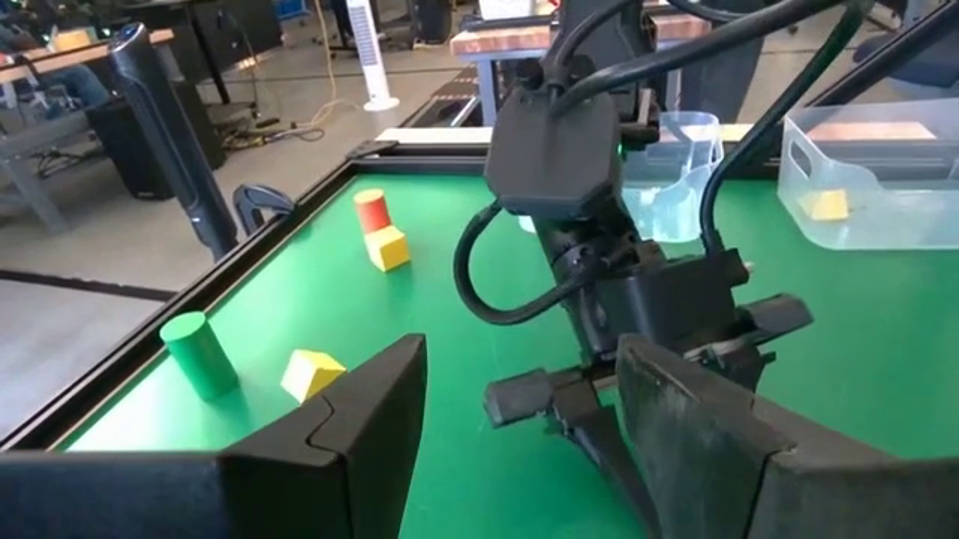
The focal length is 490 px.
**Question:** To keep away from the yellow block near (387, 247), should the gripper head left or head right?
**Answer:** right

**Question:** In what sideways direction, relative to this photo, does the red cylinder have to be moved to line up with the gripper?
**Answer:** right

